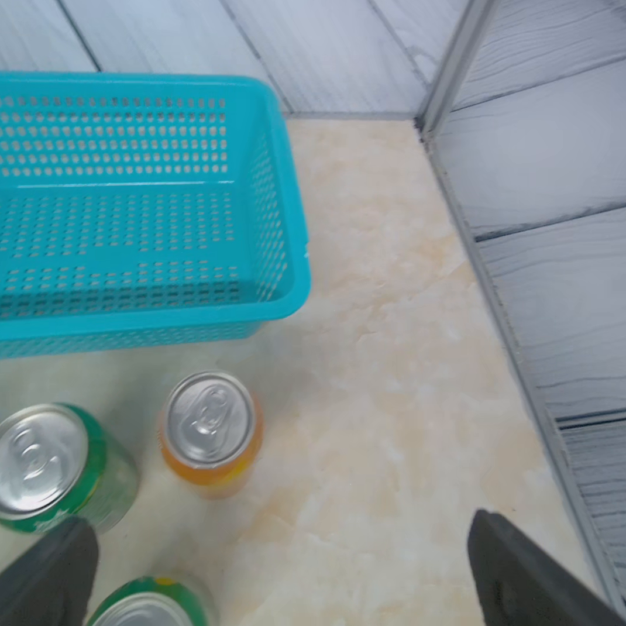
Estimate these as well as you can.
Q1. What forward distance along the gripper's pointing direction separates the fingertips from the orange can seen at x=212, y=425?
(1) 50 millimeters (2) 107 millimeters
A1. (2) 107 millimeters

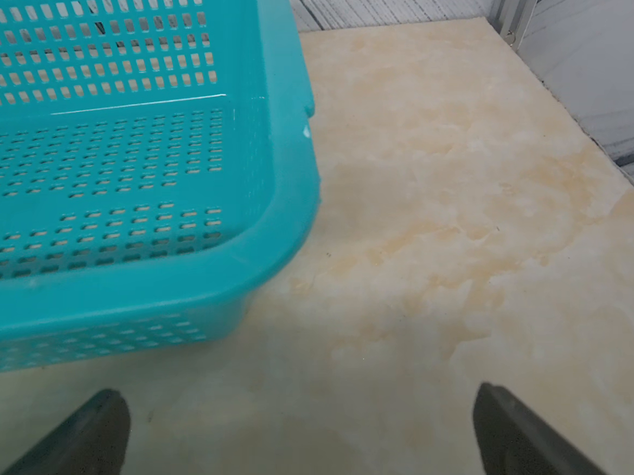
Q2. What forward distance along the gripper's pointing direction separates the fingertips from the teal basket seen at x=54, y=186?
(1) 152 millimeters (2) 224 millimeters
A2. (1) 152 millimeters

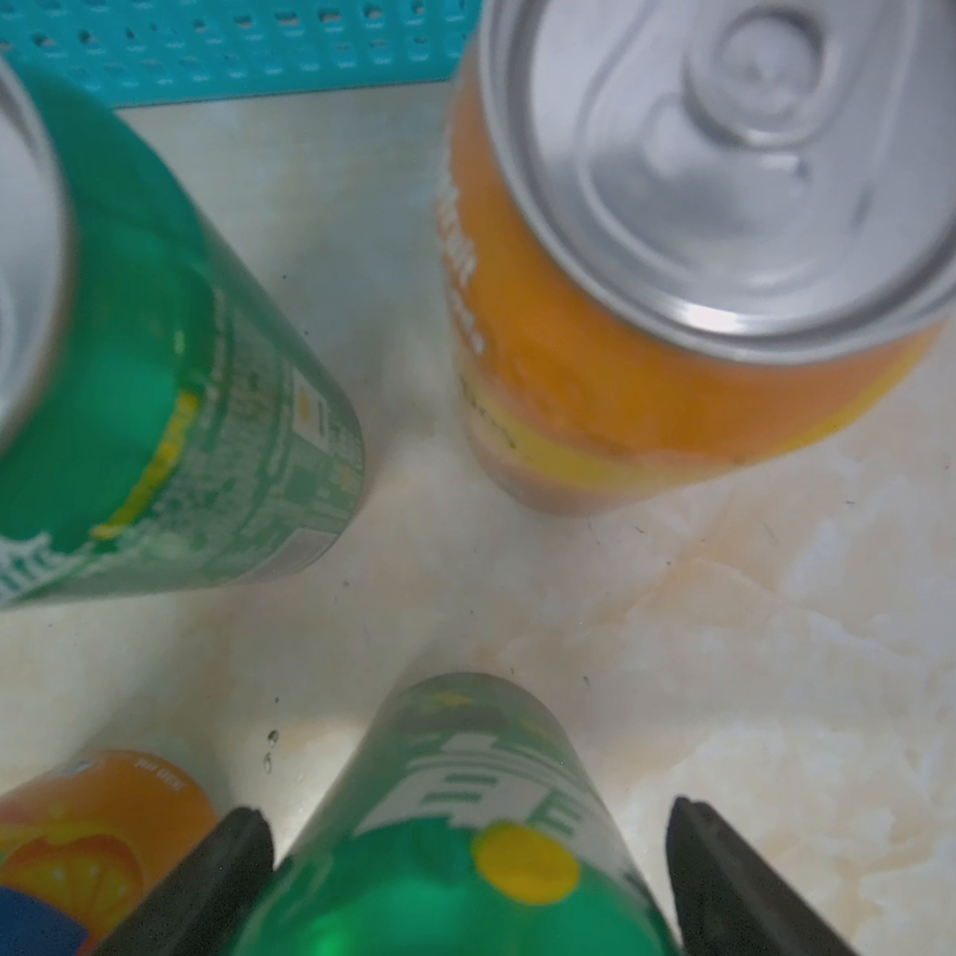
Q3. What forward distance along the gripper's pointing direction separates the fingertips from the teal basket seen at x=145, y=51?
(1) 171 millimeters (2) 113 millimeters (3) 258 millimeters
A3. (2) 113 millimeters

